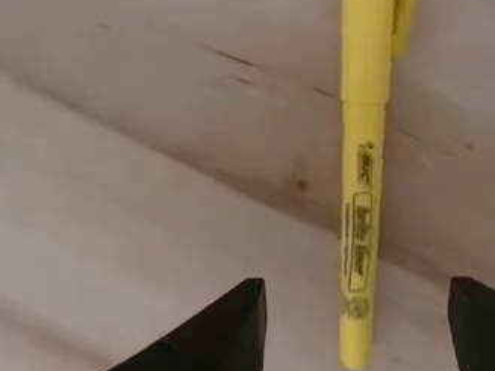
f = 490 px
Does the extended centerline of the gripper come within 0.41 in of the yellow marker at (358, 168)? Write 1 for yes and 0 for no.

0

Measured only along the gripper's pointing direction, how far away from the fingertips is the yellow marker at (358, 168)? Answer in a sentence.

To be level with the yellow marker at (358, 168), the gripper must still advance 2.1 cm.

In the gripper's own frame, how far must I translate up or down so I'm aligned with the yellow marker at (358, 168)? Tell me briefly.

Move 2.5 cm up.

